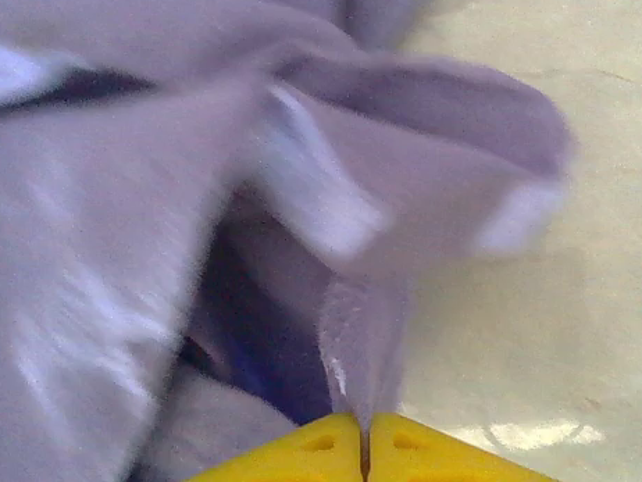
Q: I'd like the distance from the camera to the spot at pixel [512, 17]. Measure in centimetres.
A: Somewhere near 12.7 centimetres.
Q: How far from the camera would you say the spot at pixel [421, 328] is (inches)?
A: Maybe 5.6 inches.
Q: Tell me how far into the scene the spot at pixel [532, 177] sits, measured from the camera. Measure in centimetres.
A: The camera is 12.1 centimetres from the spot at pixel [532, 177].
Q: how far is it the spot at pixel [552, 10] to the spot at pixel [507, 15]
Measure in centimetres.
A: It comes to 1.0 centimetres.
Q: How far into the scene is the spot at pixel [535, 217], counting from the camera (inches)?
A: Maybe 5.0 inches.
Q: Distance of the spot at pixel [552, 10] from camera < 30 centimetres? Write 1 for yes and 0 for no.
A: 1
